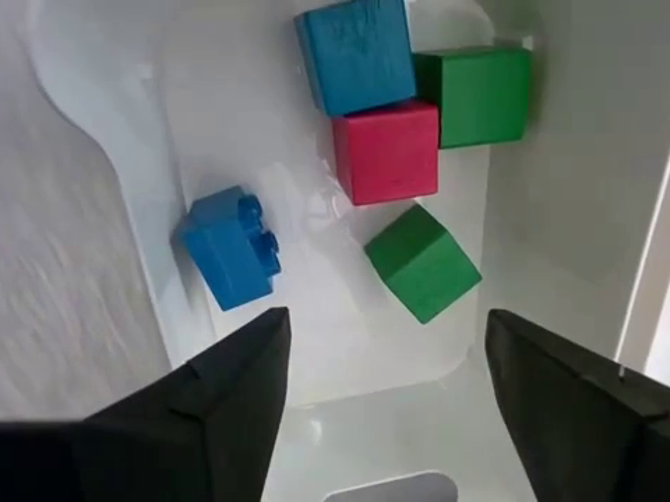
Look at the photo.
Query: Seen by the camera, which item is not farther left, the blue block at (229, 243) or the small green block at (427, 272)?
1. the blue block 2. the small green block
Result: 2.
Query: Someone sees this photo directly on a screen. Which half, left or right, should they look at to find the blue block at (229, 243)?
1. right 2. left
Result: 2.
